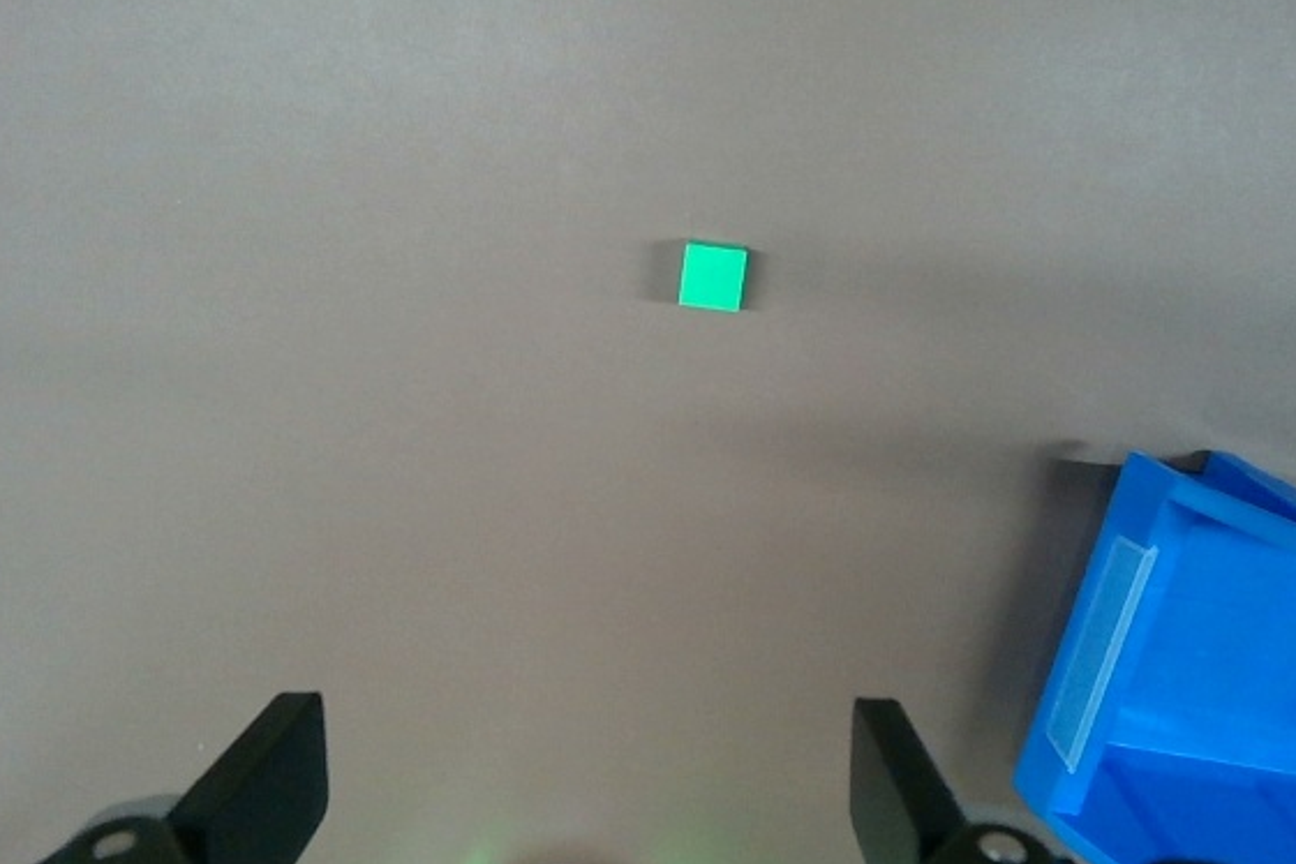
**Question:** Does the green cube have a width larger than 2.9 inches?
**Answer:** Nope.

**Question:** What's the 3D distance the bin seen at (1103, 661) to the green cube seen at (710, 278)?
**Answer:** 13.1 inches.

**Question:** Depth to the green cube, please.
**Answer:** 20.6 inches.

